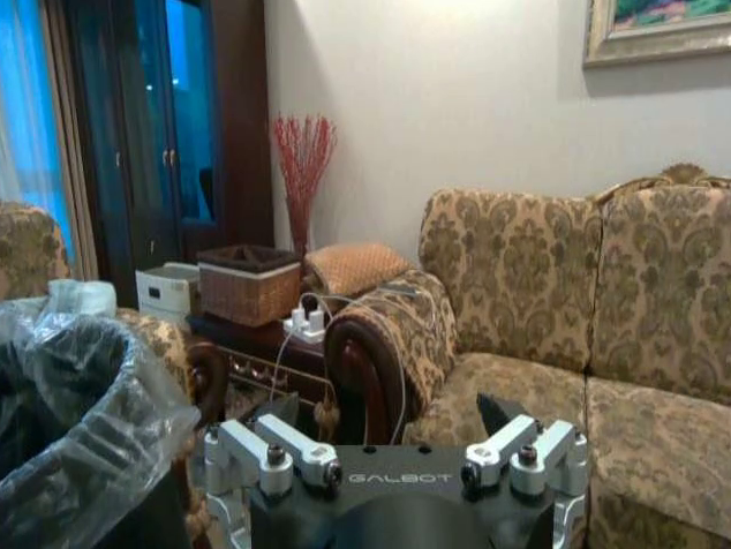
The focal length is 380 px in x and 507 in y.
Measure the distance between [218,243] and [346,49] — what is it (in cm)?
113.2

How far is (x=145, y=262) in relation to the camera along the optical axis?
8.400ft

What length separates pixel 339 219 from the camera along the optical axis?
7.462ft

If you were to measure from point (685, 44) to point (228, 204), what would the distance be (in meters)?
2.211

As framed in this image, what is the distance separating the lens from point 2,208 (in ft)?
3.867

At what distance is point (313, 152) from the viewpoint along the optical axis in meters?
2.188

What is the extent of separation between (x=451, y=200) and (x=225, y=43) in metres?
1.425

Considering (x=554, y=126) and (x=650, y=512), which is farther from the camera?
(x=554, y=126)

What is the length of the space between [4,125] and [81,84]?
0.499m

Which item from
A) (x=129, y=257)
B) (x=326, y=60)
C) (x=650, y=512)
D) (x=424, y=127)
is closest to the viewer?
(x=650, y=512)

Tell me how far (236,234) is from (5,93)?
5.851 ft

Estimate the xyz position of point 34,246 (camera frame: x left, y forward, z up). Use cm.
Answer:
(107.8, 121.9, 6.8)

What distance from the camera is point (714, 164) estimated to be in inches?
57.37

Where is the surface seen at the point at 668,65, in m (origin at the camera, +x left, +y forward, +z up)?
(-1.219, 1.488, 0.631)

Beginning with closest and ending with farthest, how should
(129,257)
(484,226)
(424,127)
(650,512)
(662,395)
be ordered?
(650,512) → (662,395) → (484,226) → (424,127) → (129,257)

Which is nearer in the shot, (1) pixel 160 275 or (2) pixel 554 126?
(2) pixel 554 126

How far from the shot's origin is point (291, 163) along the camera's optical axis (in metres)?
2.144

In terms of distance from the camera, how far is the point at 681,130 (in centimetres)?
149.1

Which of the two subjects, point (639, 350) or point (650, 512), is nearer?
point (650, 512)

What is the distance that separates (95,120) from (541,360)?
3.048 metres

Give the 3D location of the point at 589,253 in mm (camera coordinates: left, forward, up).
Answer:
(-876, 1441, 63)

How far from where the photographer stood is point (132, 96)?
2430 mm

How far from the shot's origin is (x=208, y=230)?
89.28 inches
